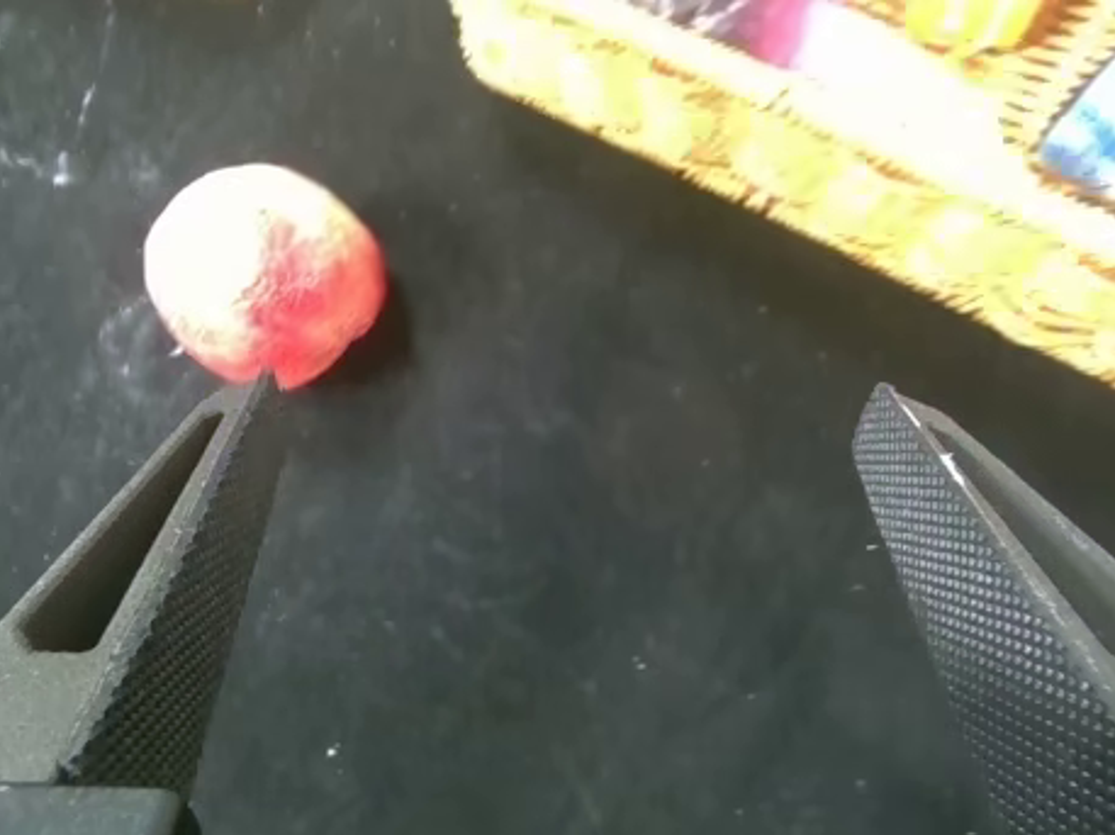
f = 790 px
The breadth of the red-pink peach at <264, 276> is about 6.9 cm.
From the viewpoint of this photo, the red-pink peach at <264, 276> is 22.4 cm away.
